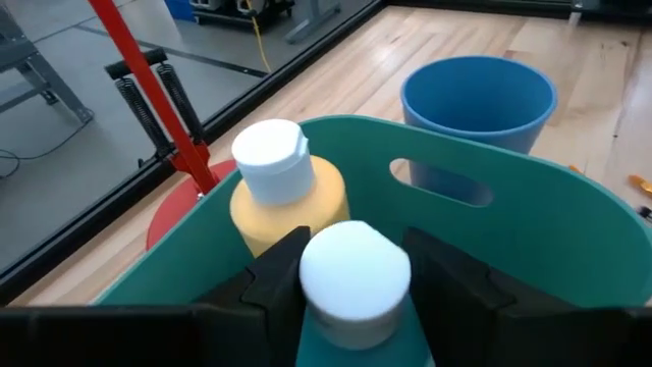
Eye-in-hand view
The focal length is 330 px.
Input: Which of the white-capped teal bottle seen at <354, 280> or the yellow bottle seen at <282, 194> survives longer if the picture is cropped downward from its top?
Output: the white-capped teal bottle
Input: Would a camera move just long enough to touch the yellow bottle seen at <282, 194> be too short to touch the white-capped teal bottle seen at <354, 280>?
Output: no
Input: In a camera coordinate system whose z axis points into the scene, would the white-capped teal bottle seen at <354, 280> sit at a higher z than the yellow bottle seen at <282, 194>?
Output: no
